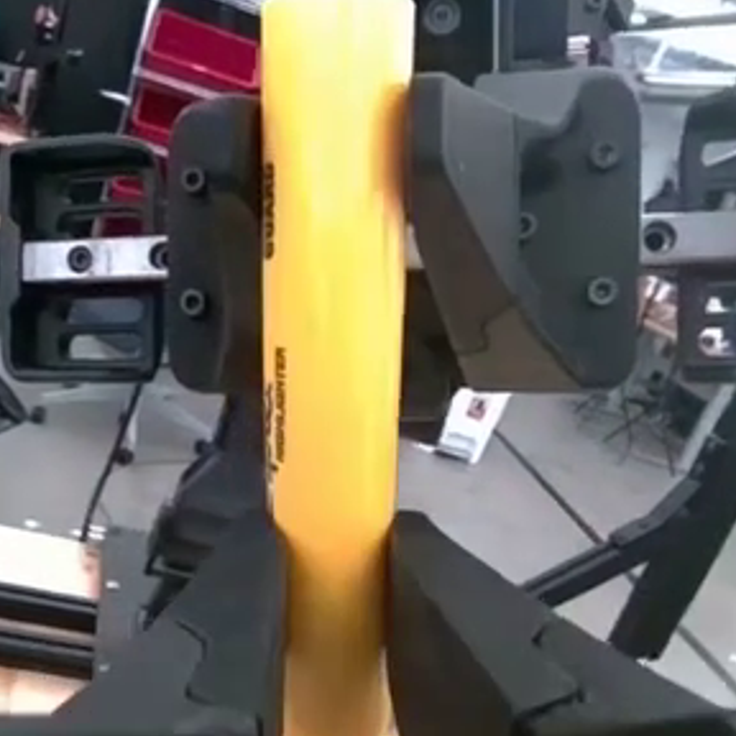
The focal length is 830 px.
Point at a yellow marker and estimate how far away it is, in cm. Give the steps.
Location: (338, 24)
Edges: (269, 422), (394, 422)
Apparent size = 394 - 269 = 125 px
True size ~ 1.4 cm
Distance = focal length * true size / apparent size = 830 * 1.4 / 125 = 9.3 cm
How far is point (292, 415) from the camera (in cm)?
9.5
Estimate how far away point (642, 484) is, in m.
4.679
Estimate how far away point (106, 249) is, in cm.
18.7
